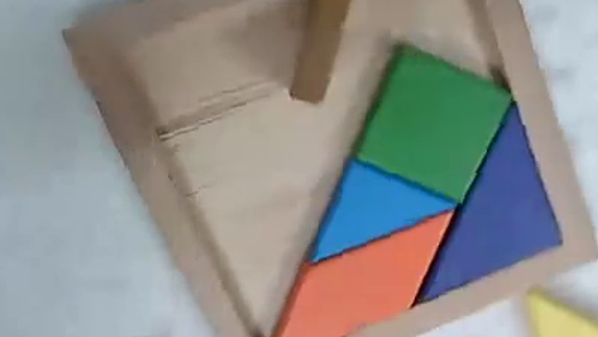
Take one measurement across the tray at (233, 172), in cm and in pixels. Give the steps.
Real size ≈ 12.1 cm
Opposite edges: (151, 211), (535, 55)
Apparent size = √((535 − 151)² + (211 − 55)²) = 414 px
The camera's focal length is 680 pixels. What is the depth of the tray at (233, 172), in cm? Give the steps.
Distance = focal length × real size / apparent size = 680 × 12.1 / 414 = 19.9 cm
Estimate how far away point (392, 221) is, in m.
0.205
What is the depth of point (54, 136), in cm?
19.3
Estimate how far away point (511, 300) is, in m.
0.230
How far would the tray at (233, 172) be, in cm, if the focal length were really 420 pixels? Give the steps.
Distance = focal length × real size / apparent size = 420 × 12.1 / 414 = 12.3 cm
